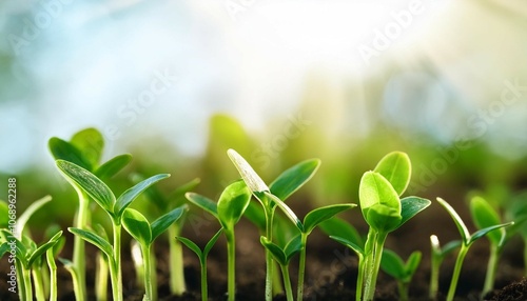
camera to the thin green stalk @ (176, 262) distance pls
Tell me briefly.
Answer:
I'd say 394 millimetres.
does the green leaf @ (88, 184) exceed 180 millimetres in distance from the camera
Reply YES or NO.
Answer:
YES
Distance of the surface at (374, 199) from the lens? Tell me briefly.
Answer:
Maybe 319 millimetres.
Which one's nearer, the surface at (230, 139) or the surface at (116, 211)? Tell me briefly.
Answer:
The surface at (116, 211) sits closer.
For this image, determine the depth of the surface at (129, 217). Tell me briefly.
Answer:
326 millimetres or so.
Could you tell me how far apart the thin green stalk @ (176, 262) and the green leaf @ (88, 184) really are? Tell me briefly.
Answer:
Roughly 88 millimetres in a straight line.
